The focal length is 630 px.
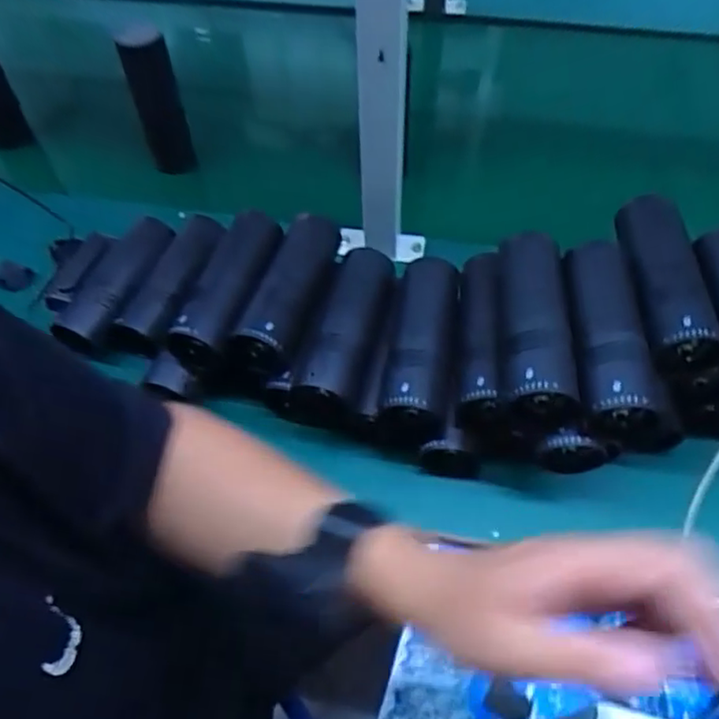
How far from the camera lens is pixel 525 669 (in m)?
0.277

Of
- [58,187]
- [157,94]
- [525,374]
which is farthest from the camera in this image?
[58,187]

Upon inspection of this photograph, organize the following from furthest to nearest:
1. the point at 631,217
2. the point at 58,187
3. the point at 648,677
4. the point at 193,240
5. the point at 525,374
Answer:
the point at 58,187, the point at 193,240, the point at 631,217, the point at 525,374, the point at 648,677

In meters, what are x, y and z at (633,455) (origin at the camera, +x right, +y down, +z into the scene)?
(0.254, 0.089, 0.581)

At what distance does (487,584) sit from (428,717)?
25.6 cm

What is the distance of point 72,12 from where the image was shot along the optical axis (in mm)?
1111

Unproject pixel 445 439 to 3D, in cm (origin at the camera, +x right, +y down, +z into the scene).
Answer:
(7.2, 6.7, 52.8)

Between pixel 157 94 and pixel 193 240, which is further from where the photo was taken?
pixel 157 94

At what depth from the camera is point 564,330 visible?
0.488 metres

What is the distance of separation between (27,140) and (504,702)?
89.6 cm

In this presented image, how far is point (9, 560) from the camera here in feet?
0.943

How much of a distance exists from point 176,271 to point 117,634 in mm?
373

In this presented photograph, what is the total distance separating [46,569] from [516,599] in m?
0.229

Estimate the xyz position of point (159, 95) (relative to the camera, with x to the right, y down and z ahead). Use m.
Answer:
(-0.237, -0.313, 0.743)

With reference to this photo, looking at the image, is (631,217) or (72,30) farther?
(72,30)

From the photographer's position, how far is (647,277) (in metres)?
0.502

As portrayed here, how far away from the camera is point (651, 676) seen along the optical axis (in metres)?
0.261

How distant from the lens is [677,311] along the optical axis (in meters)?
0.493

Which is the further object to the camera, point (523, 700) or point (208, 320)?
point (208, 320)

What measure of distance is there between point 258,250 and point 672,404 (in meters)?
0.396

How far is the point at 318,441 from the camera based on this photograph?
597 millimetres

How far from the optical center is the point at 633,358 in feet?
1.529

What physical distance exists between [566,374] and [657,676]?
0.257 metres
